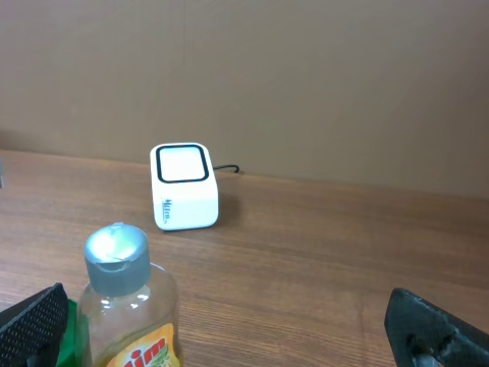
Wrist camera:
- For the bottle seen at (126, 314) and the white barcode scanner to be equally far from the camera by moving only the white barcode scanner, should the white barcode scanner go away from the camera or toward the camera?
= toward the camera
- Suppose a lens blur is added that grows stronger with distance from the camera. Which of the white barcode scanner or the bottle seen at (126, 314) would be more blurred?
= the white barcode scanner
